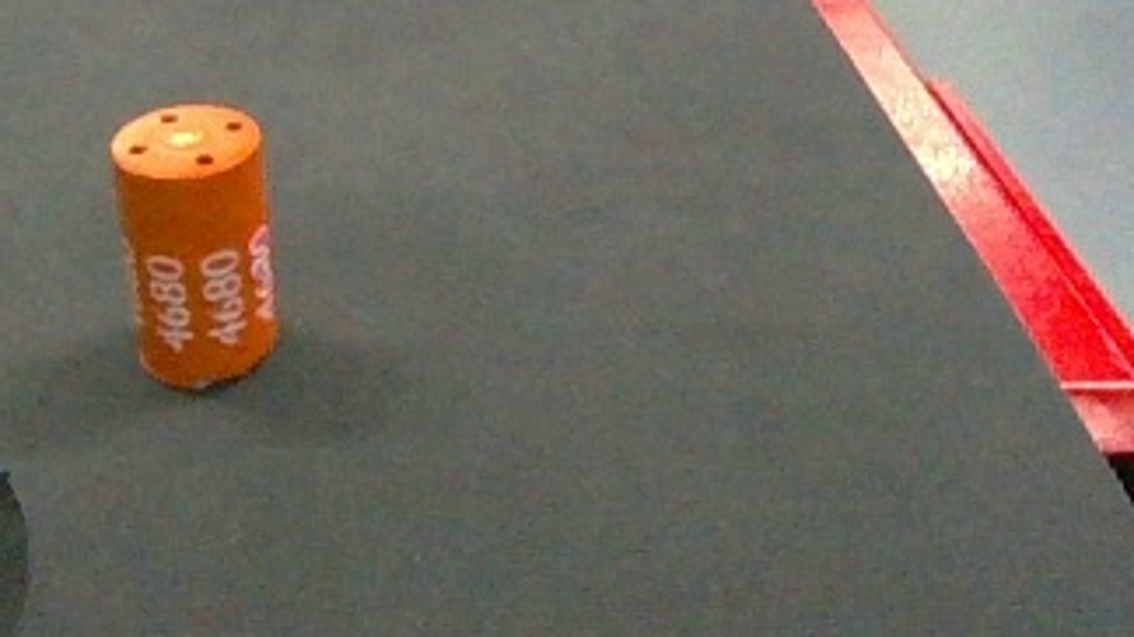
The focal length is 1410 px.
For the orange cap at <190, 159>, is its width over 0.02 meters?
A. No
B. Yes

B

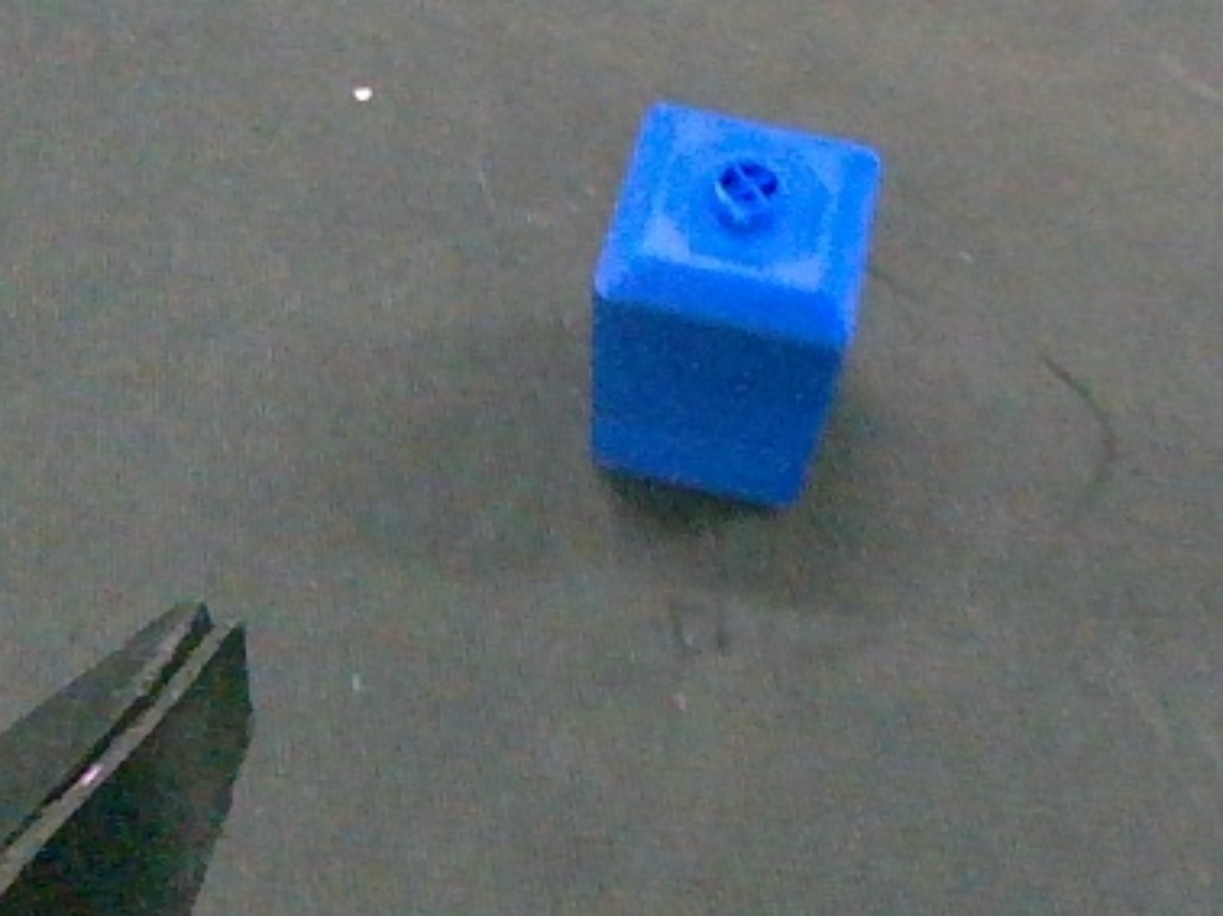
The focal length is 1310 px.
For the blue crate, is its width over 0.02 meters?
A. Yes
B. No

A

